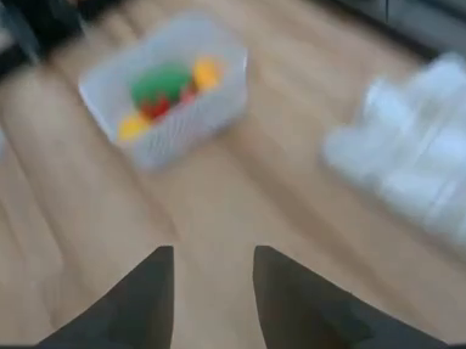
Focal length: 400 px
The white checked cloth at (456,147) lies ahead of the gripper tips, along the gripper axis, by 0.308 meters.
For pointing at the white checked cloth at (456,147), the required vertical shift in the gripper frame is down.
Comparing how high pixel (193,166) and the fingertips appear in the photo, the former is higher.
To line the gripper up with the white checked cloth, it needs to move 0.280 meters right.
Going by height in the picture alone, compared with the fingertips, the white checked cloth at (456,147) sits higher.
